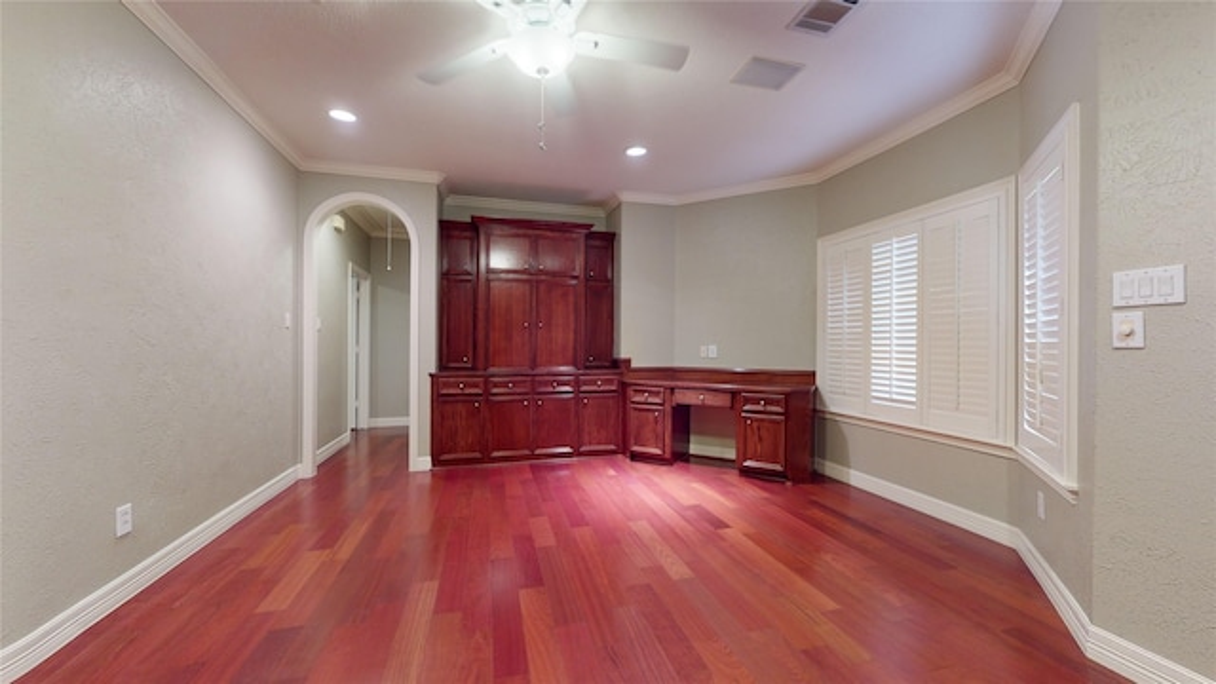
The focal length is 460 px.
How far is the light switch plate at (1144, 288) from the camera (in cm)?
156.0
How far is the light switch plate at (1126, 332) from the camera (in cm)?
162.0
